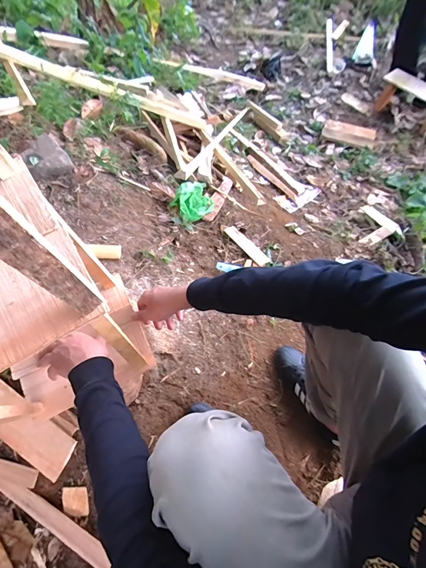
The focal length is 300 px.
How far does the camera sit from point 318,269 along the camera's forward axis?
382mm

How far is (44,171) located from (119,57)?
36.49 inches

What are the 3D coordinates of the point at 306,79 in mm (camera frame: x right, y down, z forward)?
(680, -1489, 2243)

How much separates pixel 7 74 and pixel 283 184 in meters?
1.15

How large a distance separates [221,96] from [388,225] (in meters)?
1.45

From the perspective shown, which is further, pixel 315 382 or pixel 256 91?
pixel 256 91

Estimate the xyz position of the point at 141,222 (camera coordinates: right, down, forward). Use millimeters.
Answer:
(-240, -205, 1010)

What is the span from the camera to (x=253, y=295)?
427mm

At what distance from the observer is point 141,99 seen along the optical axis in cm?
130.2

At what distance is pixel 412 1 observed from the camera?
1490 mm

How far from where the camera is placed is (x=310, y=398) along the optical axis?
0.68 metres

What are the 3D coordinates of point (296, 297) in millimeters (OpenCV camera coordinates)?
(106, 18, 385)

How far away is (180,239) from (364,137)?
1537 millimetres

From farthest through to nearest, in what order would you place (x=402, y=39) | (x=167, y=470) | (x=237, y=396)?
(x=402, y=39) → (x=237, y=396) → (x=167, y=470)

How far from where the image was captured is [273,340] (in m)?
0.87

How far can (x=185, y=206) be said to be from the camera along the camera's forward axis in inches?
43.42

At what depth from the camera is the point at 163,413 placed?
27.21 inches

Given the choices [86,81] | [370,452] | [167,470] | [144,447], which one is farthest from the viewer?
[86,81]

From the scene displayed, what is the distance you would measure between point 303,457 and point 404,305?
0.59 meters

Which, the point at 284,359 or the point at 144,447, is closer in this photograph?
the point at 144,447

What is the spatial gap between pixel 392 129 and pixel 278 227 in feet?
4.79

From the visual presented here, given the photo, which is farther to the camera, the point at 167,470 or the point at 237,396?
the point at 237,396

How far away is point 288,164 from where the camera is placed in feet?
5.44
